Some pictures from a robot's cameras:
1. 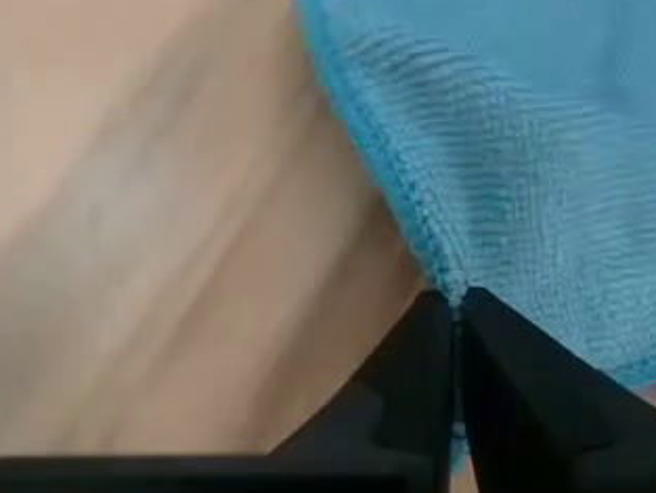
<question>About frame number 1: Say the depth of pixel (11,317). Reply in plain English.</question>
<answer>The camera is 12.8cm from pixel (11,317).</answer>
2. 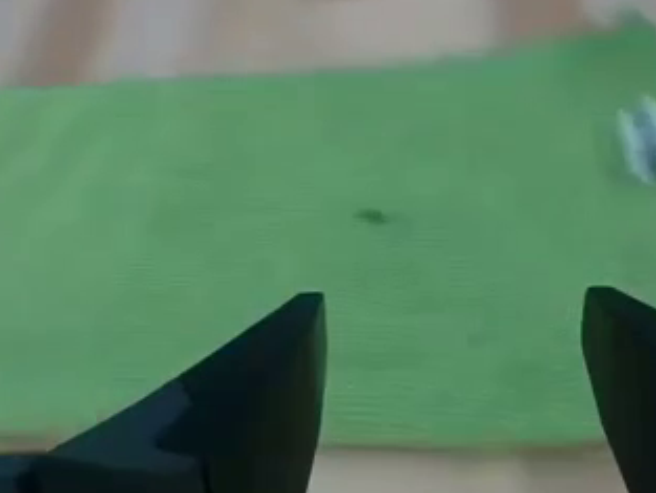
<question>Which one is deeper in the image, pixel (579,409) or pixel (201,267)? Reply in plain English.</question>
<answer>It would be pixel (201,267).</answer>
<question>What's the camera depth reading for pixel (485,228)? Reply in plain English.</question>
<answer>It's 23.3cm away.</answer>
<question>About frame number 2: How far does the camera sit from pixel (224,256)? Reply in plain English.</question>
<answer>Around 25.0cm.</answer>
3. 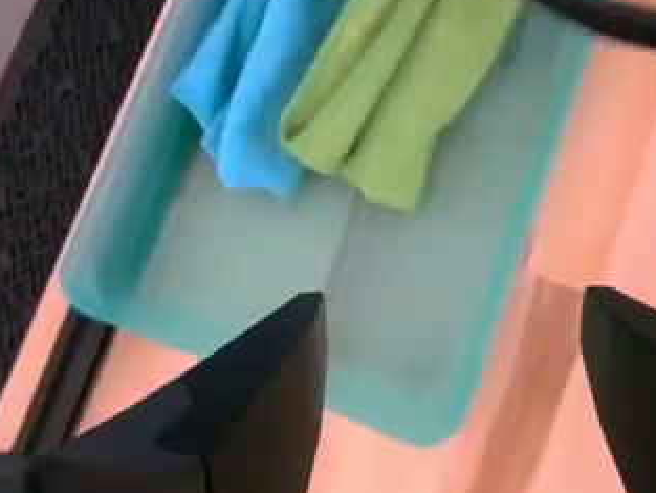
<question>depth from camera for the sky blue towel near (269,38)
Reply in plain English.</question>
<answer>It's roughly 30.5cm from the lens.</answer>
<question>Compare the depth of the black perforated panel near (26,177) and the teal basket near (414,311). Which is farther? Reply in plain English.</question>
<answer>The farther one is the black perforated panel.</answer>
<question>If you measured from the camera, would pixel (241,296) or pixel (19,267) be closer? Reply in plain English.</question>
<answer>It's pixel (241,296).</answer>
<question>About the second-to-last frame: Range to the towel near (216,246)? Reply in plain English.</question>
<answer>The towel near (216,246) sits about 25.3cm away.</answer>
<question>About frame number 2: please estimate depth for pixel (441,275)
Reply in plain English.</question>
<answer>Around 22.7cm.</answer>
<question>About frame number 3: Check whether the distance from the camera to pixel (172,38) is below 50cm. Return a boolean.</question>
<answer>True</answer>
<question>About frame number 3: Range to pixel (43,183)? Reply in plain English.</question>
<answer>Around 102.0cm.</answer>
